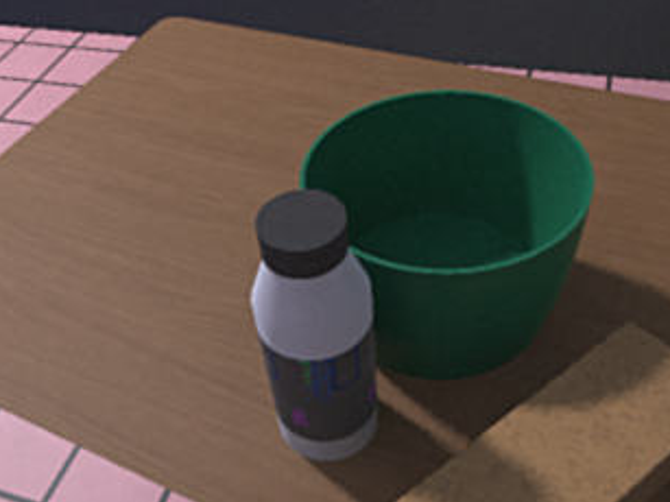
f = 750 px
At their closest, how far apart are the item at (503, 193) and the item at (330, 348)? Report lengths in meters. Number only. 0.005
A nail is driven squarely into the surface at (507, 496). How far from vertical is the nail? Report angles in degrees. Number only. 0
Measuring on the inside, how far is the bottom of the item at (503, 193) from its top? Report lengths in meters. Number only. 0.070
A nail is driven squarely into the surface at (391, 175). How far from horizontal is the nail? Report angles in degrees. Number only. 7
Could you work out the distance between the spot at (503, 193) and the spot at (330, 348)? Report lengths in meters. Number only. 0.160
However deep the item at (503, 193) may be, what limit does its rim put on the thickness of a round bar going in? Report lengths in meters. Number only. 0.116
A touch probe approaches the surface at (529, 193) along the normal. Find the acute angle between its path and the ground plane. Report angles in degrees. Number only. 7
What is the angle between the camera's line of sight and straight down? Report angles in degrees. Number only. 46
